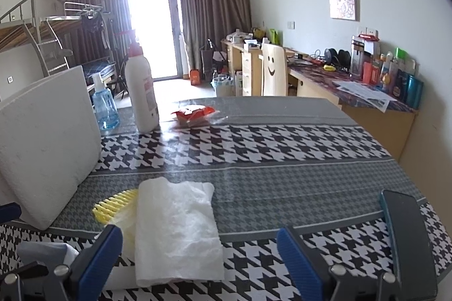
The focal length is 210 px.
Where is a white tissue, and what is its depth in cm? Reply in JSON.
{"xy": [175, 230], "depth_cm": 16.3}
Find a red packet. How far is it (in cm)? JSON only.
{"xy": [194, 114], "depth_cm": 36.9}
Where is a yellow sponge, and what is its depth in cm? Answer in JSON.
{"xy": [115, 207], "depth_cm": 20.0}
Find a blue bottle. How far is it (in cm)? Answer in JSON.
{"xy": [103, 106], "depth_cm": 39.0}
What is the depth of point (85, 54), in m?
3.022
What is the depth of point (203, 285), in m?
0.156
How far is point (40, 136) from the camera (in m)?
0.188
